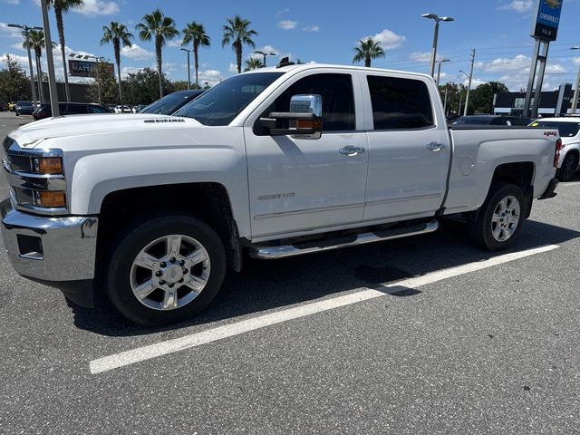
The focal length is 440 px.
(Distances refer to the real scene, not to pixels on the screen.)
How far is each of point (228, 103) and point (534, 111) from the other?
2720 cm

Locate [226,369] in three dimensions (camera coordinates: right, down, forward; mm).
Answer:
(-409, 972, 2795)

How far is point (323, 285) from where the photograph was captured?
13.6ft

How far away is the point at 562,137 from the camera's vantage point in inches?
464

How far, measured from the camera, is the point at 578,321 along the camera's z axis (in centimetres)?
356

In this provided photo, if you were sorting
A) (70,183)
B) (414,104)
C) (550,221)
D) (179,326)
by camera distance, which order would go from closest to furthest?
1. (70,183)
2. (179,326)
3. (414,104)
4. (550,221)

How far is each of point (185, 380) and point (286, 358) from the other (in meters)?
0.67

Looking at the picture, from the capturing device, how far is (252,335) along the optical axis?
321cm

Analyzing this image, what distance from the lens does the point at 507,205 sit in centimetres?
527

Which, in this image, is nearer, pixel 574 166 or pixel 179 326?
pixel 179 326

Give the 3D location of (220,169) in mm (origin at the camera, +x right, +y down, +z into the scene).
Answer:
(-508, -348, 3197)

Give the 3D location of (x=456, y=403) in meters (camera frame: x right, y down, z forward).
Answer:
(0.95, 1.07, 2.50)

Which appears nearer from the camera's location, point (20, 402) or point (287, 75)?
point (20, 402)

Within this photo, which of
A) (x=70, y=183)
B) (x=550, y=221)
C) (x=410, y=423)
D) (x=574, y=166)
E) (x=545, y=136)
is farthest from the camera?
(x=574, y=166)

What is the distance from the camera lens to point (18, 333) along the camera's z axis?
3145mm

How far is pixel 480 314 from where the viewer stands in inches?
143

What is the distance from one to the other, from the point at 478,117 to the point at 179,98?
10.2 meters

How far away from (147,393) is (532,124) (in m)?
13.5

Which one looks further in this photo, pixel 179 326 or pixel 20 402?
pixel 179 326

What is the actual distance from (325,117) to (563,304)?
268 centimetres

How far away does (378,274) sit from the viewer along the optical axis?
4.47 m

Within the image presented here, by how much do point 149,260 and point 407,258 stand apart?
9.79 ft

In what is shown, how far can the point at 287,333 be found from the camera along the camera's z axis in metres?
3.25
